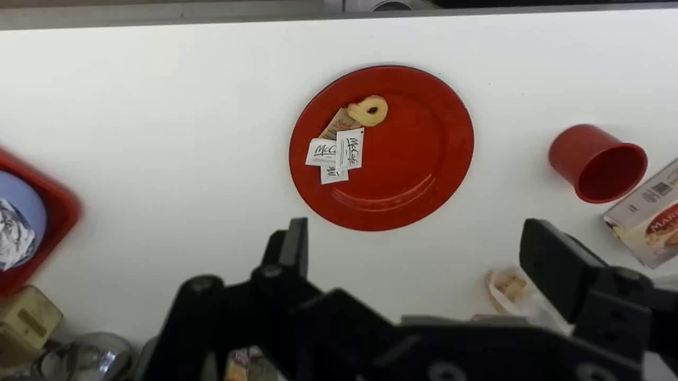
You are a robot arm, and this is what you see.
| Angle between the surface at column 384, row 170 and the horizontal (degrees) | 0 |
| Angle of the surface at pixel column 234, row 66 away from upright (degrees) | 90 |
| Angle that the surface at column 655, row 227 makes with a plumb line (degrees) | 78 |
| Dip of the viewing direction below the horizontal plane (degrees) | 58 |
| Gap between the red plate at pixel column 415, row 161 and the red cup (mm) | 125 |
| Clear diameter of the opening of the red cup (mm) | 90 |
